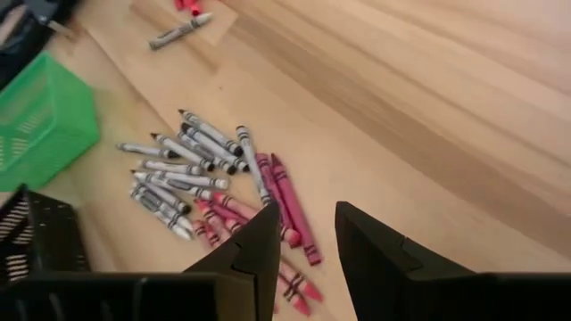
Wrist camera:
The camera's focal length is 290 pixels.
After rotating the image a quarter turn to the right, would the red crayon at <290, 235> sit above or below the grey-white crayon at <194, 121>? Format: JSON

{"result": "below"}

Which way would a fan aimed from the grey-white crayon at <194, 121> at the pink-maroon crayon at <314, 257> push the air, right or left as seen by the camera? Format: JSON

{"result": "right"}

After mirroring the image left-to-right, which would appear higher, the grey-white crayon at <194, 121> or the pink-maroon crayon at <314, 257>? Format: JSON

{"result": "the grey-white crayon"}

